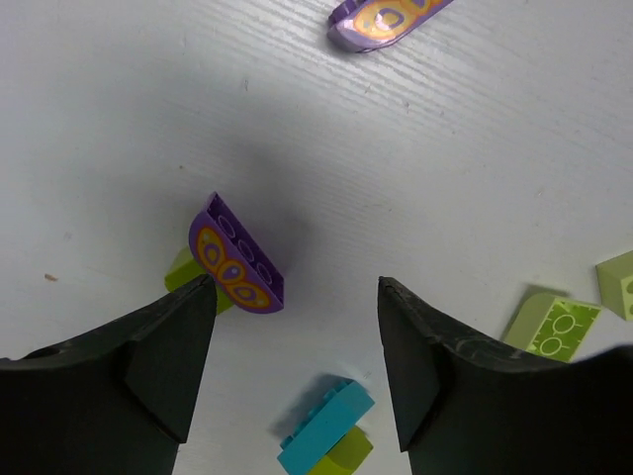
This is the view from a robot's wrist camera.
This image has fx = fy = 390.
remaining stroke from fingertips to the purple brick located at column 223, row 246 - 3.1 cm
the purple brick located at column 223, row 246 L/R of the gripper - left
